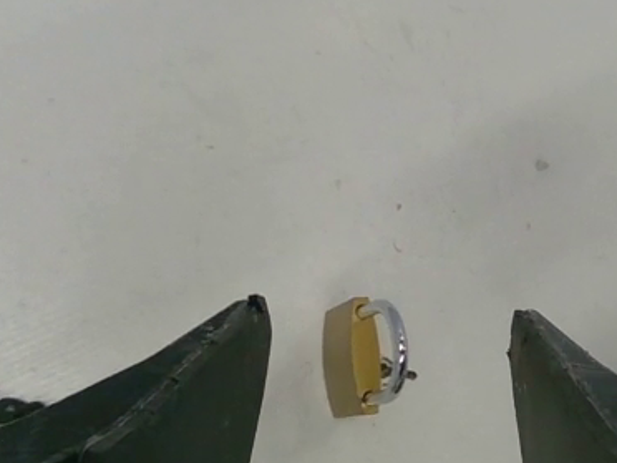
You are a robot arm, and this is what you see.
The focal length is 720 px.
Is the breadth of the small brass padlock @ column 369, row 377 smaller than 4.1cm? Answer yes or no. no
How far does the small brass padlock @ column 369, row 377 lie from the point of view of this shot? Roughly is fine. 16in from the camera.
